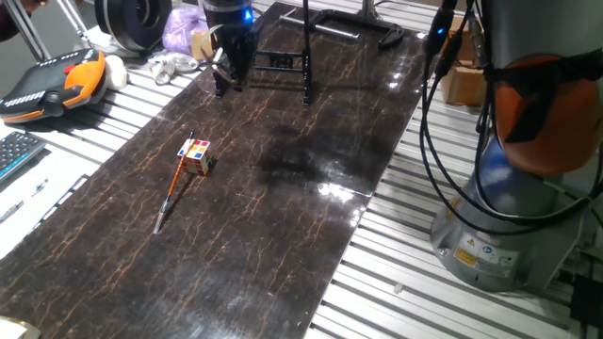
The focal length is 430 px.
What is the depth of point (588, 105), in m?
0.451
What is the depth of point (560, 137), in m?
0.468
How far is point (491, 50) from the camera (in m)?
0.498
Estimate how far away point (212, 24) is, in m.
0.725
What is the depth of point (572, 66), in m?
0.443
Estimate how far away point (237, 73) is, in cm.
80.5
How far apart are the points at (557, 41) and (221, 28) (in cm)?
49.3
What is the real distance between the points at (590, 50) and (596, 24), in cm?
2.5
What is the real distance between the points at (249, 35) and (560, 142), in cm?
54.2
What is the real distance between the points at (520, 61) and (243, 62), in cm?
49.2
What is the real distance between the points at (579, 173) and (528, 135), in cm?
7.2
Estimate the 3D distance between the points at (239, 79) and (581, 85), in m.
0.557
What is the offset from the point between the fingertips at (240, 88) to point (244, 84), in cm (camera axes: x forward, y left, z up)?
-0.7, -0.8, 0.8
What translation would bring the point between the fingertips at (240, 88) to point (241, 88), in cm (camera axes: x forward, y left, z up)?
-1.8, -0.4, -0.1
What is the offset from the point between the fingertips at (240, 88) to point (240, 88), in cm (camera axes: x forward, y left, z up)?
-1.8, -0.3, -0.3
